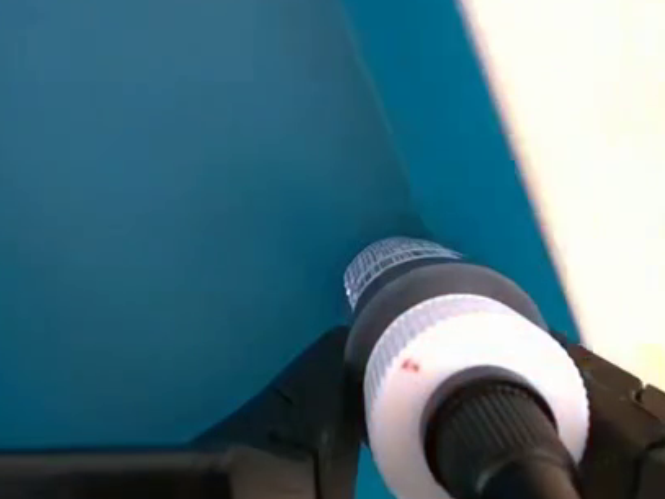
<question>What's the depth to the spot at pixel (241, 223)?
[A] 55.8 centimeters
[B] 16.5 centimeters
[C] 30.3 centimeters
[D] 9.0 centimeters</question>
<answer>[B]</answer>
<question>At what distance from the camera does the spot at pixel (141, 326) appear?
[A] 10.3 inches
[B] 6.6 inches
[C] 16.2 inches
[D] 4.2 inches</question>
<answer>[B]</answer>
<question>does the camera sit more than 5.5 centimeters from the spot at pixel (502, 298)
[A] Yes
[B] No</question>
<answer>[A]</answer>
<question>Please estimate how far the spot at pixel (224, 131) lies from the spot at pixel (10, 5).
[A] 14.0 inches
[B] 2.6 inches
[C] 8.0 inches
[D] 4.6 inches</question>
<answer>[B]</answer>
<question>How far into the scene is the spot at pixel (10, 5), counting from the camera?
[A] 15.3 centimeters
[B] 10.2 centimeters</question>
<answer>[A]</answer>
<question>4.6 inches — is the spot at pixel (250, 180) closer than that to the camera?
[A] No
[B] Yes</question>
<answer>[A]</answer>
